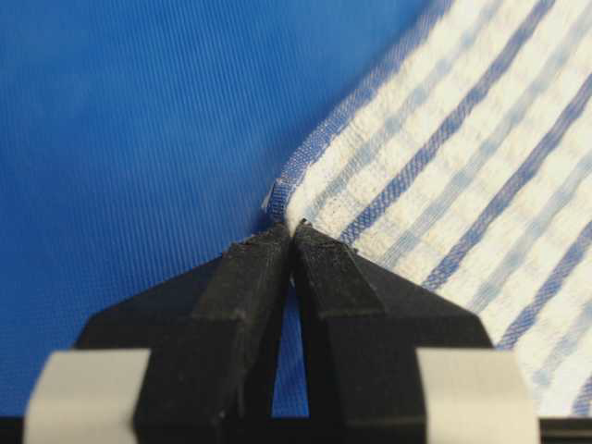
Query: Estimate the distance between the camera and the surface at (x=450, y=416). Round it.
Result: 6 cm.
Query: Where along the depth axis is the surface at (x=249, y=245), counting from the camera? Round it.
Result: 13 cm.
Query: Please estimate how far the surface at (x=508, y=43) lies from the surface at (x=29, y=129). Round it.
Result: 14 cm.
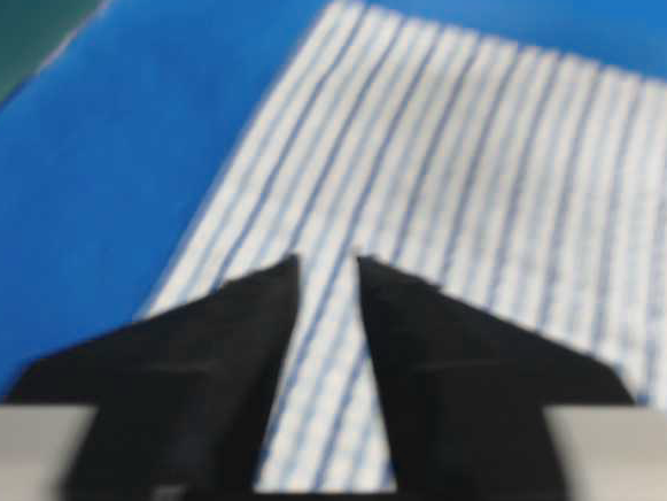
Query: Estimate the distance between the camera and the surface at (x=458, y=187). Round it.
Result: 41 cm.
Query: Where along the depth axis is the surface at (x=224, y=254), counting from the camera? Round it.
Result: 37 cm.
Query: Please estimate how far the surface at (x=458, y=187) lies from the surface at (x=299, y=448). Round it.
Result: 18 cm.
